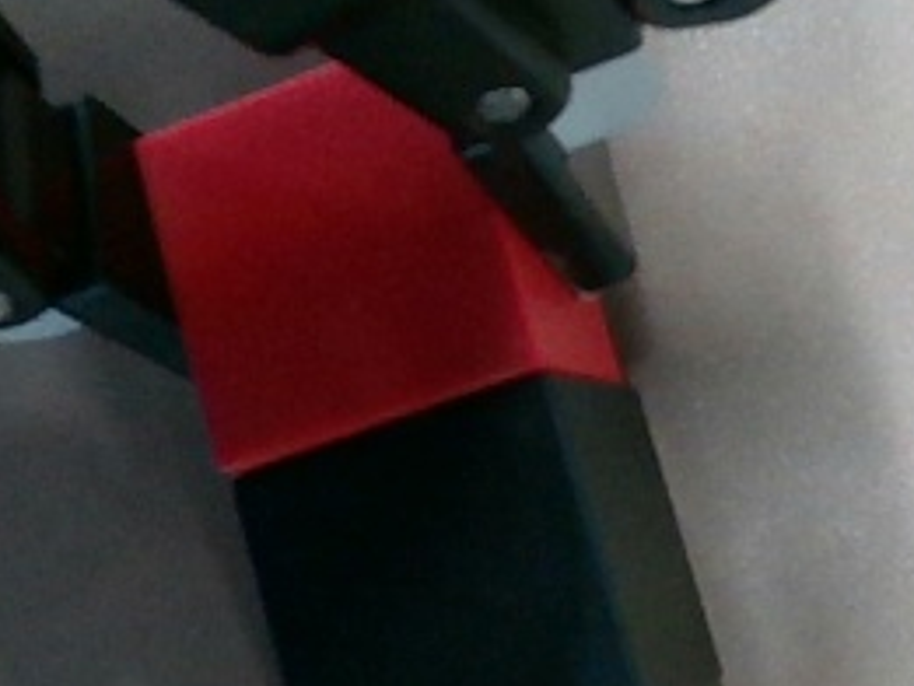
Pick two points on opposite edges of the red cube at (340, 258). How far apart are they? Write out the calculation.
Actual span ≈ 3.4 cm
Edges: (177, 303), (504, 213)
Span in pixels = sqrt((504 - 177)^2 + (303 - 213)^2) = 339 px
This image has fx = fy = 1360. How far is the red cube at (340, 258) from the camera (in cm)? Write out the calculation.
Distance from the camera = focal length * actual span / span in pixels = 1360 * 3.4 / 339 = 13.6 cm
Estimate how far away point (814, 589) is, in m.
0.171
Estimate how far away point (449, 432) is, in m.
0.130
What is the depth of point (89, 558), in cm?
17.3
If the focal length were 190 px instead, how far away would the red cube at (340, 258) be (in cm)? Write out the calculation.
Distance from the camera = focal length * actual span / span in pixels = 190 * 3.4 / 339 = 1.9 cm
